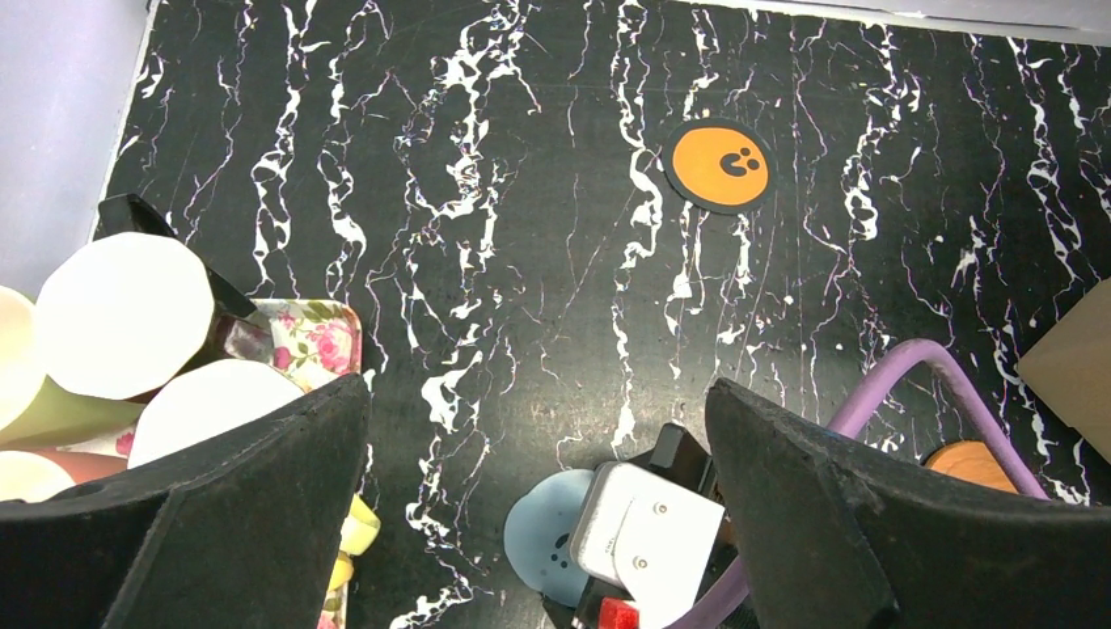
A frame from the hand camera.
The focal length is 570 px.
Tell me whether the grey-blue coaster near <541, 518> is left or right of the floral tray near <313, 324> in the image.
Right.
Robot gripper fingers open to 190 mm: is the marked orange coaster near <719, 167> too wide to fit between them? (Y/N)
N.
If the grey-blue coaster near <541, 518> were picked up and set down at the marked orange coaster near <719, 167>, which way would it have moved across the image: left or right?
Right.
Regarding the picture, is the marked orange coaster near <719, 167> down or up from the grey-blue coaster near <541, 518>?
Up.
